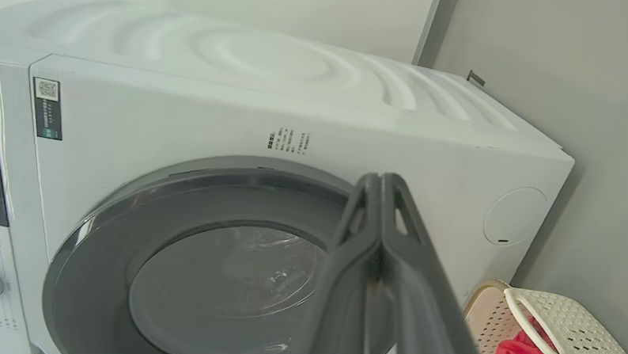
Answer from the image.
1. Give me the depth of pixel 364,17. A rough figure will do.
~87 centimetres
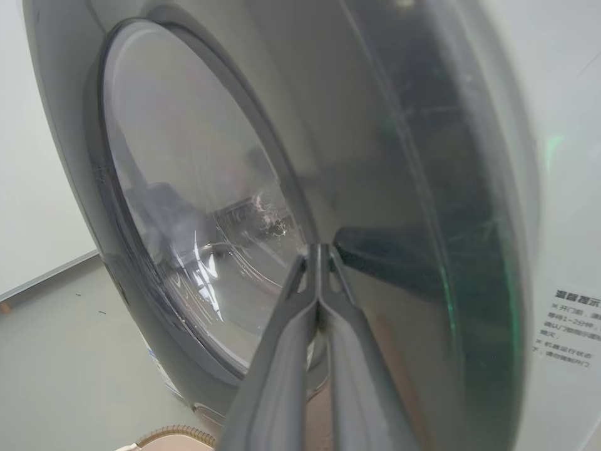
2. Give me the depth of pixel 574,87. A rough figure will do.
~10 centimetres
